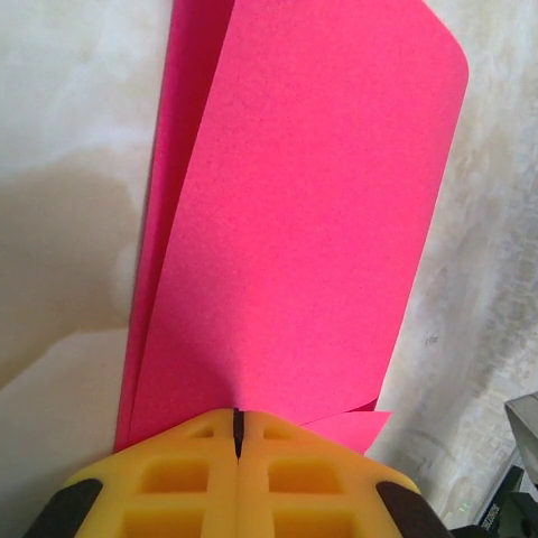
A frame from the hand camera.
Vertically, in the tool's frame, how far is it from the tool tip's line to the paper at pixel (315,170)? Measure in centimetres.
It's 5.0 cm up.
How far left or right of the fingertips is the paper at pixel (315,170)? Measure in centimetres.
1.6 cm to the right or so.
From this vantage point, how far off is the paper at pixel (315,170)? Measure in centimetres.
9.5 cm or so.
